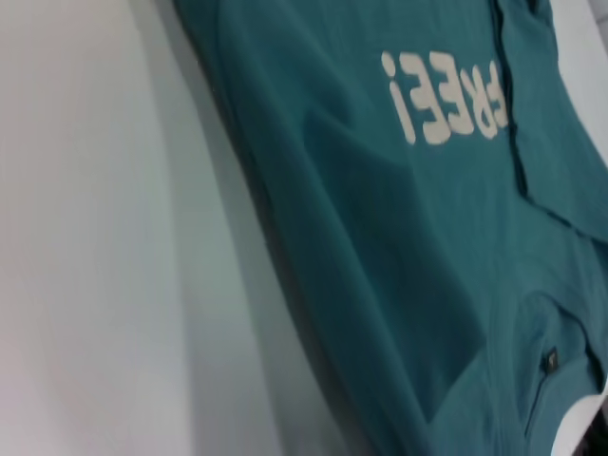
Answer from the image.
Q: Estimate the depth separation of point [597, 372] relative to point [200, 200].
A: Roughly 23 centimeters.
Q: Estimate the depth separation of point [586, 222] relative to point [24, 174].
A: Roughly 32 centimeters.
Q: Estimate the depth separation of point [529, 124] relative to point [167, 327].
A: Roughly 28 centimeters.
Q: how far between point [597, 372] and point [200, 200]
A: Roughly 36 centimeters.
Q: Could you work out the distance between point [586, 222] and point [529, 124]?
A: Roughly 10 centimeters.
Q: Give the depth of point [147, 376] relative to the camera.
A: Roughly 16 centimeters.
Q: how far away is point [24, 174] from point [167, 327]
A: Roughly 6 centimeters.
